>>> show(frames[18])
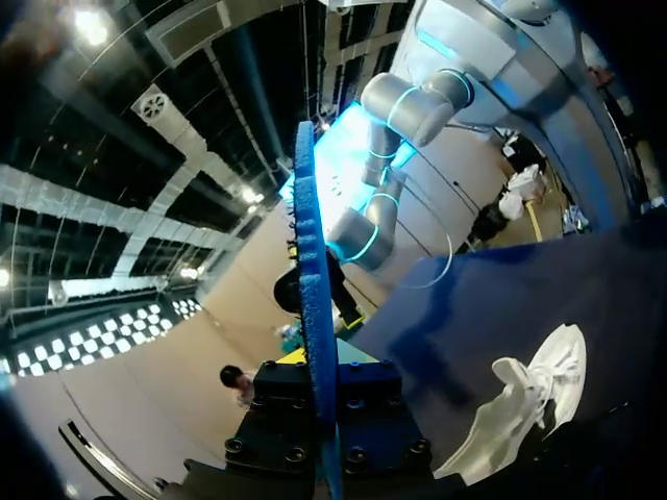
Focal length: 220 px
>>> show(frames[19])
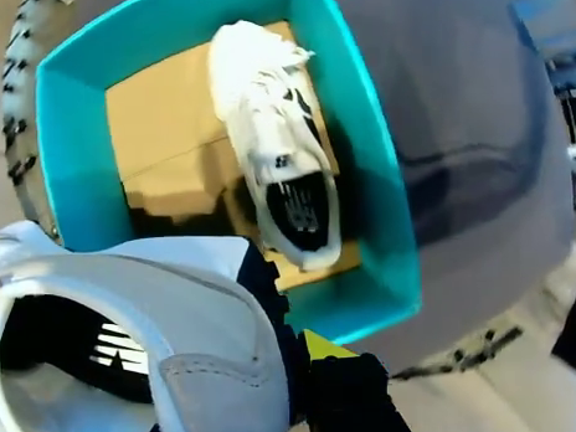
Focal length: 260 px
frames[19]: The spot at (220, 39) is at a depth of 0.8 feet.
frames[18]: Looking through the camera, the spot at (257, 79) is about 11.4 feet away.
